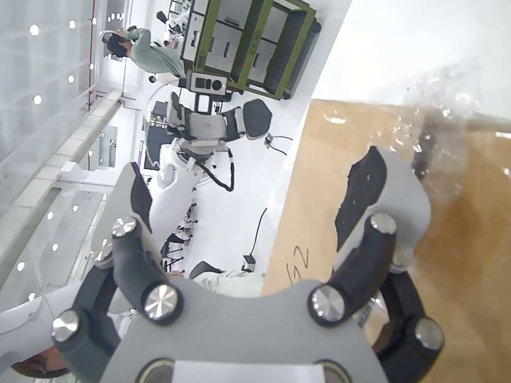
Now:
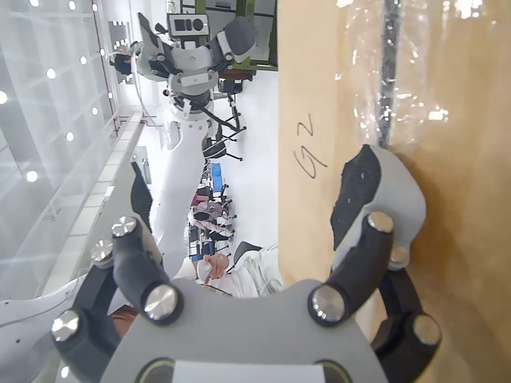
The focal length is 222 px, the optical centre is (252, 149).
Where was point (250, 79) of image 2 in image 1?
[241, 92]
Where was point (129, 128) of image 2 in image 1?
[103, 105]
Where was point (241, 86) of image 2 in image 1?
[230, 96]
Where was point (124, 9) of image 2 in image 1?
out of view
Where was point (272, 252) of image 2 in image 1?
[230, 279]
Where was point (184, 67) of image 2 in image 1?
[198, 135]
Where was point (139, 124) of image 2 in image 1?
[116, 103]
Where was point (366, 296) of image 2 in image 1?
on the gripper
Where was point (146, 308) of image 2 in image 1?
on the gripper
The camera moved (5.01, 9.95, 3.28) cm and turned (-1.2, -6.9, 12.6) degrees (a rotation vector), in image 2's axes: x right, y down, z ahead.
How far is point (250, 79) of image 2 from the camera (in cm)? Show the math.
Match in image 1: (241, 92)
Lens distortion: small
Without the rotation = (241, 92) rotated by (1.2, 6.9, -12.6) degrees = (255, 88)
Shift in y = 88 - 79 = 9 px, too small to triangulate
Estimated depth ~ 280.6 cm
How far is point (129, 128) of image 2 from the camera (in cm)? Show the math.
Match in image 1: (103, 105)
Lens distortion: small
Without the rotation = (103, 105) rotated by (1.2, 6.9, -12.6) degrees = (133, 132)
Shift in x = 133 - 129 = 4 px, too small to triangulate
Estimated depth ~ 627.8 cm
